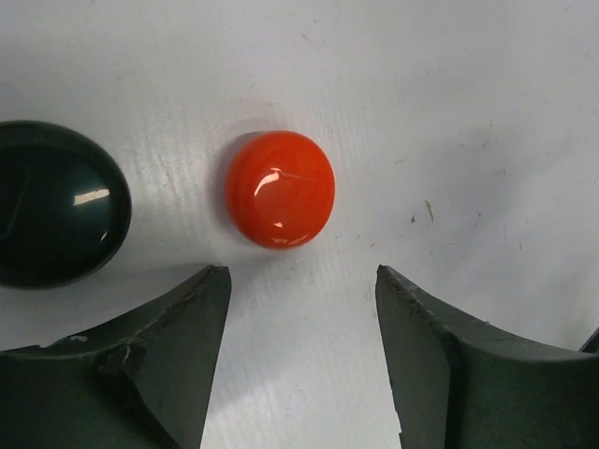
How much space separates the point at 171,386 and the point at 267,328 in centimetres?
8.3

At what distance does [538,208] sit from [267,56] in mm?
274

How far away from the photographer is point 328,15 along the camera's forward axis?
0.553 feet

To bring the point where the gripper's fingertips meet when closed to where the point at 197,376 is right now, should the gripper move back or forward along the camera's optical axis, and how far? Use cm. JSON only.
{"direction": "back", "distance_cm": 4.0}

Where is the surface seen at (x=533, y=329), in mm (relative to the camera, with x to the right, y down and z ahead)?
(214, 93, 333)

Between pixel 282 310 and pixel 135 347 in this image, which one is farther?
pixel 282 310

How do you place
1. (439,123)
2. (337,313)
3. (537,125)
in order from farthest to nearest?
(537,125), (439,123), (337,313)

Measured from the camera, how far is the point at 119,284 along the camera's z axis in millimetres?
132

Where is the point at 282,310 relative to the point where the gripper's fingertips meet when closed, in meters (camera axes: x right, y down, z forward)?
(-0.008, 0.021, 0.024)

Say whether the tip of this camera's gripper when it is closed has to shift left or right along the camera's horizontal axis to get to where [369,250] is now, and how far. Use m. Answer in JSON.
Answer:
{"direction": "right", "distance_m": 0.038}

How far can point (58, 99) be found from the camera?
11.5cm

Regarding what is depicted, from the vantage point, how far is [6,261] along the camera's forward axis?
0.323ft

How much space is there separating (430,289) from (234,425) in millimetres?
144

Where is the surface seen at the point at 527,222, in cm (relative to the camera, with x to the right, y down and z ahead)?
(18.9, -0.5, 30.3)

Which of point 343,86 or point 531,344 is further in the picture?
point 343,86

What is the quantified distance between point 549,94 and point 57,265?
0.358 metres

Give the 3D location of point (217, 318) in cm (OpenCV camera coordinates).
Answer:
(-3.0, 3.2, 13.2)

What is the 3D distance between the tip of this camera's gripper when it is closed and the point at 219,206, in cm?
4.3

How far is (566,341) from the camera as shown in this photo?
1.256ft

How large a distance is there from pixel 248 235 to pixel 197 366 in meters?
0.053

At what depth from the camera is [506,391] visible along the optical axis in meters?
0.052

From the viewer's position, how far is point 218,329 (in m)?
0.133

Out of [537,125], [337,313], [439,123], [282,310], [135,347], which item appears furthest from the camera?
[537,125]

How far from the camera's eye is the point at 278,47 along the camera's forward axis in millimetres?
156

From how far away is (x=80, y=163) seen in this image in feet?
0.348

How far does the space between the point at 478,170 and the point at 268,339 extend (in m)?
0.186

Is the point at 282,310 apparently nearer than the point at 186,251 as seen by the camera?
No
